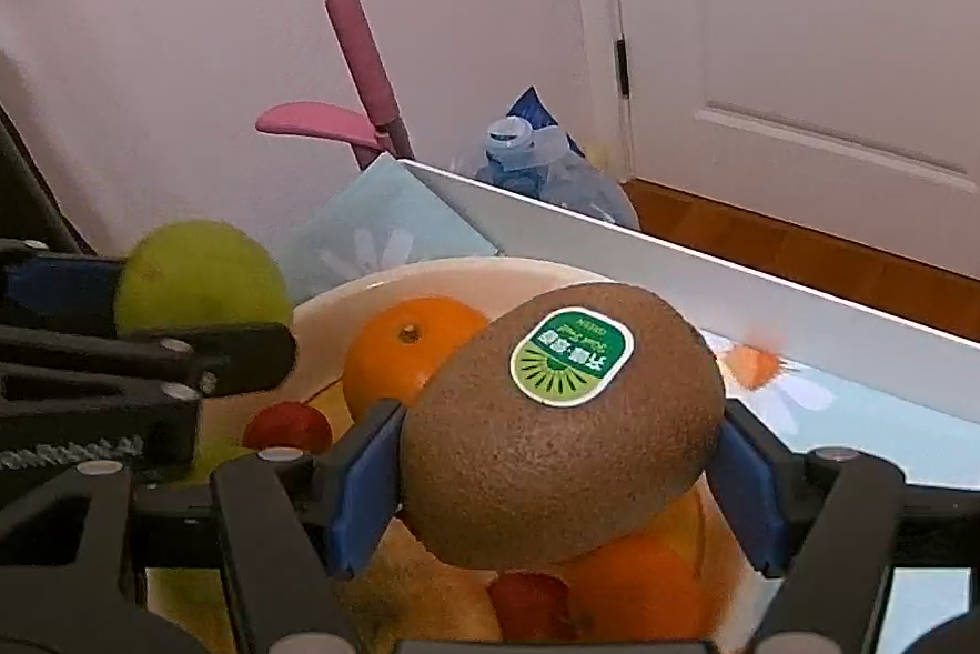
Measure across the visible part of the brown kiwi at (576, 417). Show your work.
True size ≈ 5.6 cm
Edge pixels: (429, 550), (685, 320)
Size in pixels = √((685 − 429)² + (550 − 320)²) = 344 px
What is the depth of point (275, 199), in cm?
92.4
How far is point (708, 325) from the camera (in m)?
0.310
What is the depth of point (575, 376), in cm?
12.4
